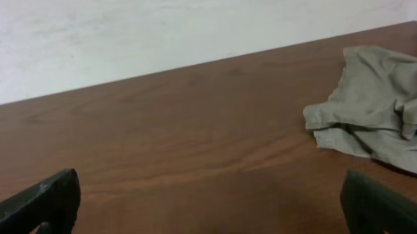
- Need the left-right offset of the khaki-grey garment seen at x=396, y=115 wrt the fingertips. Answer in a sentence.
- The left/right gap between the gripper fingers and the khaki-grey garment seen at x=396, y=115 measures 193 millimetres right.
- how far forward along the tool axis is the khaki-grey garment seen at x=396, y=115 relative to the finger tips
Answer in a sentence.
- Counting only the direction the gripper points, the khaki-grey garment seen at x=396, y=115 is ahead of the jaw tips by 169 millimetres.
